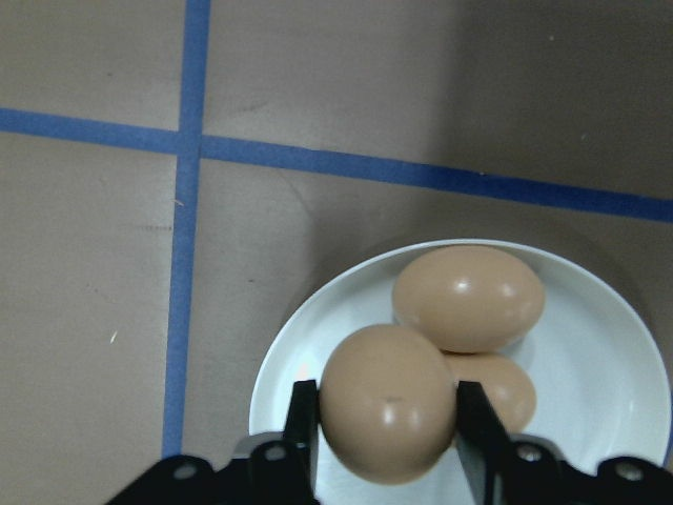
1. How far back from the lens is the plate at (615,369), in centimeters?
21.3
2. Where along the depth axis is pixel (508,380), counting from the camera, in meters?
0.188
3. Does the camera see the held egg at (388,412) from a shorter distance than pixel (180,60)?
Yep
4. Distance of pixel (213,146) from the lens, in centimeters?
20.5
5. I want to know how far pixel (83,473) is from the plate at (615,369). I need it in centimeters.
26.5
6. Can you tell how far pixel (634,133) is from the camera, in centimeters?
19.6
